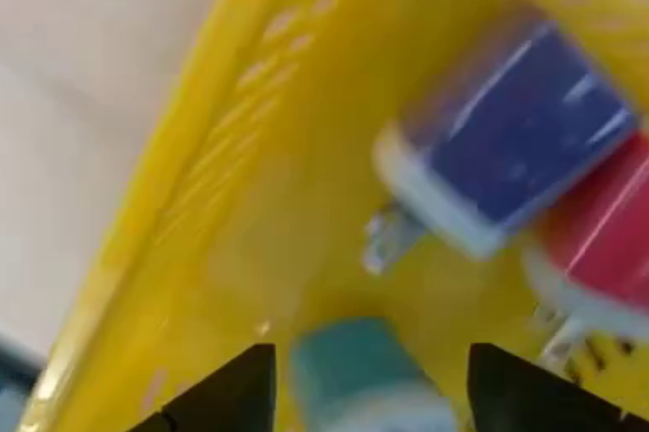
**A person facing the same way as the camera: which side of the blue block at pixel 510,126 is the teal plug block at pixel 358,407 on for them, left or right?
1) right
2) left**
2

**After the blue block at pixel 510,126 and the teal plug block at pixel 358,407 trade places, the teal plug block at pixel 358,407 ends up on which side of where it started in the image, left or right?
1) right
2) left**
1

